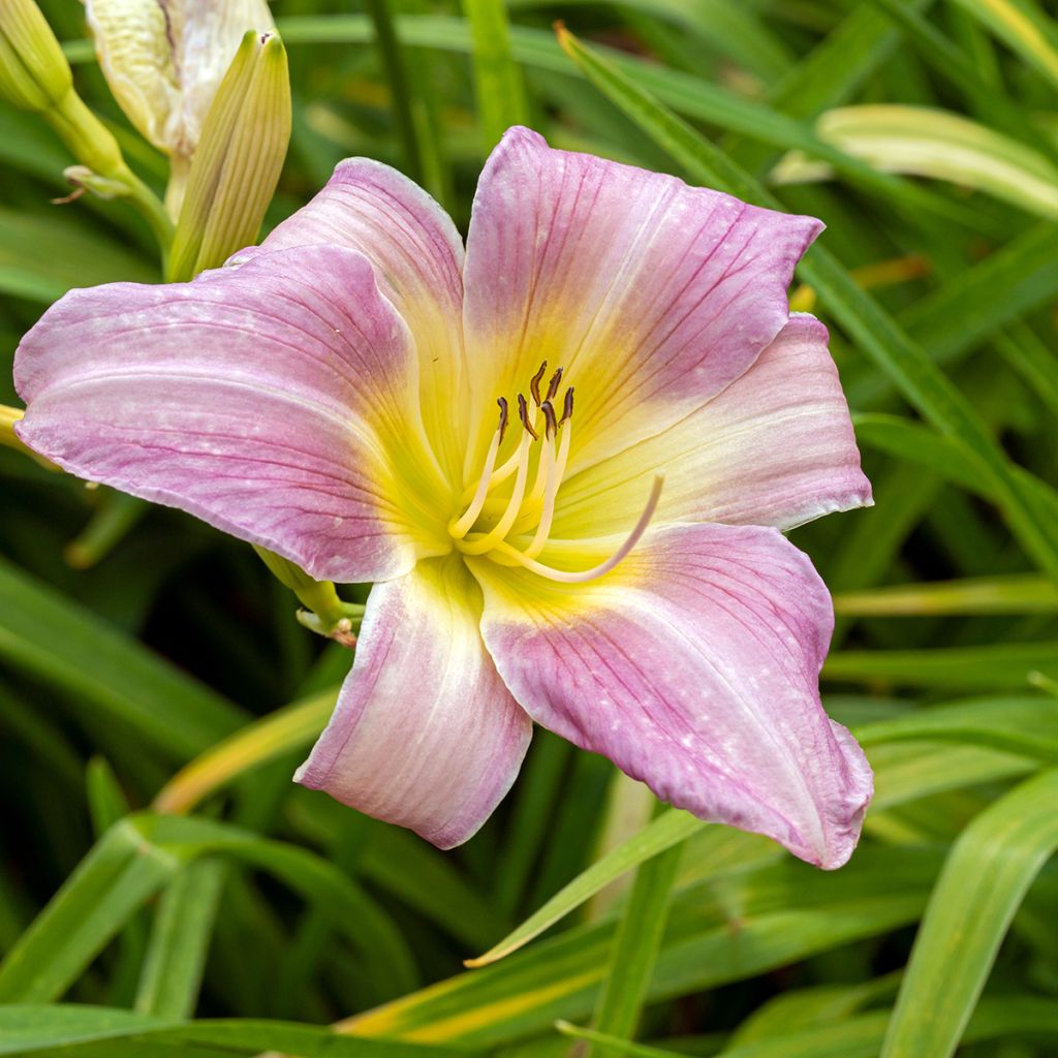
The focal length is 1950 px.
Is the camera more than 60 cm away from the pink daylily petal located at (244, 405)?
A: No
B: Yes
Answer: A: No
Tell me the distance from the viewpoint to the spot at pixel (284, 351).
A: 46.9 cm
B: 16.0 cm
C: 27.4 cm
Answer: C: 27.4 cm
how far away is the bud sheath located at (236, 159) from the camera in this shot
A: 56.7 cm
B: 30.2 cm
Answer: B: 30.2 cm
